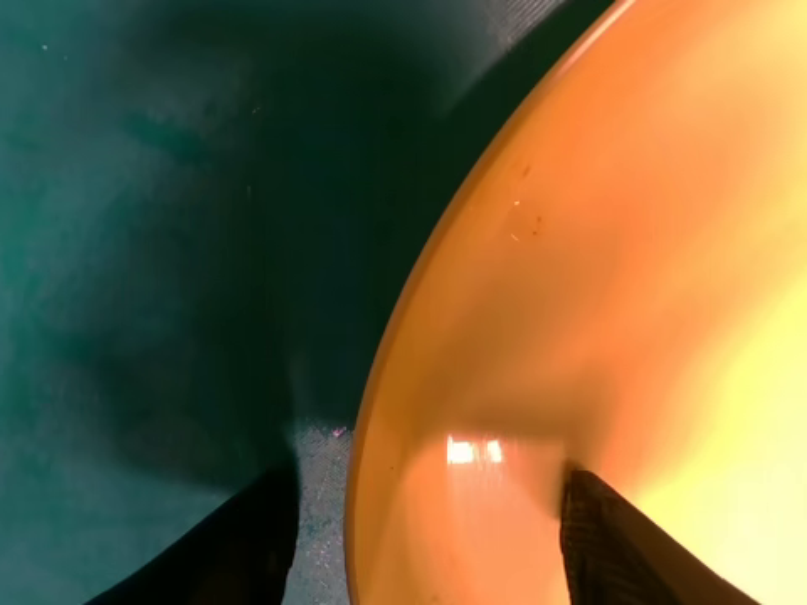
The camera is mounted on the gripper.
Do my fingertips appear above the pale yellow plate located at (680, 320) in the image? No.
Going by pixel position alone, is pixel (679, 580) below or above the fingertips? Below.
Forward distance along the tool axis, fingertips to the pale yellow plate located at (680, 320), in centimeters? 0.6 centimeters.
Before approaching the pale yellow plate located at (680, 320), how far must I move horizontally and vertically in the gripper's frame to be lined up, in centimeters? 4.1 centimeters to the right and 3.2 centimeters up.
